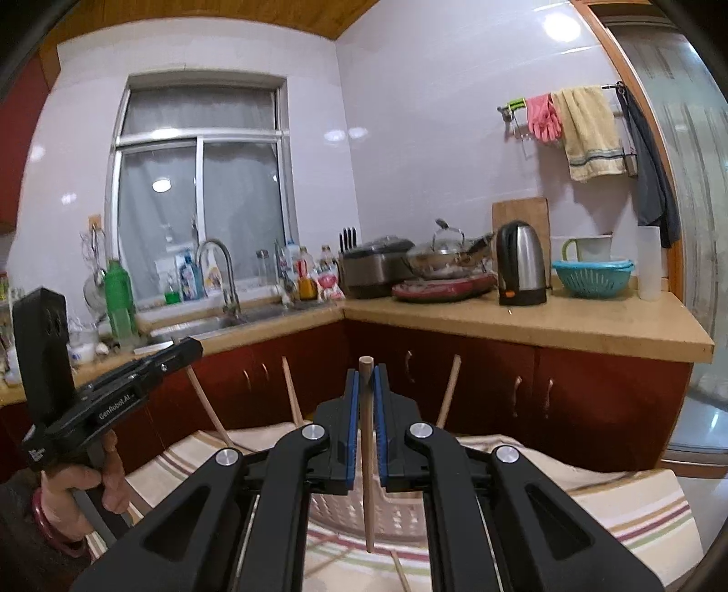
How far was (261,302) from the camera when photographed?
1389mm

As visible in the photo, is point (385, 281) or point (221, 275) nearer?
point (385, 281)

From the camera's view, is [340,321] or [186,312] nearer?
[340,321]

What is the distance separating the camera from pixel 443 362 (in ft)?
2.343

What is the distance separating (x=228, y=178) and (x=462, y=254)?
1391mm

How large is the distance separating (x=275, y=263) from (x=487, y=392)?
1220 mm

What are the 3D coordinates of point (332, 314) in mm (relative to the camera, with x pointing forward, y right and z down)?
(1021, -119, 26)

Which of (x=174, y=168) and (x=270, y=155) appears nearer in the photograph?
(x=174, y=168)

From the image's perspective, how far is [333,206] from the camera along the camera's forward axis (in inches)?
65.00

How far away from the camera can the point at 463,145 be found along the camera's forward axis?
1066 mm

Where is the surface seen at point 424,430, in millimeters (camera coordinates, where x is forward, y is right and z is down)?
(75, 17, 36)

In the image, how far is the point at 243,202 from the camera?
146.6 centimetres

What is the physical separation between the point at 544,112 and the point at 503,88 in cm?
31.0

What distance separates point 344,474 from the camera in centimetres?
6.3

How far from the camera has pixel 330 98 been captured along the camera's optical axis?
156.0cm

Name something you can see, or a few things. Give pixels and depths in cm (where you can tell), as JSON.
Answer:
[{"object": "striped tablecloth", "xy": [614, 510]}, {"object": "pale perforated utensil basket", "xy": [396, 515], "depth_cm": 25.3}]

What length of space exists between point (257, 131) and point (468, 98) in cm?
123.8

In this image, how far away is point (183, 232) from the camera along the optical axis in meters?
1.248
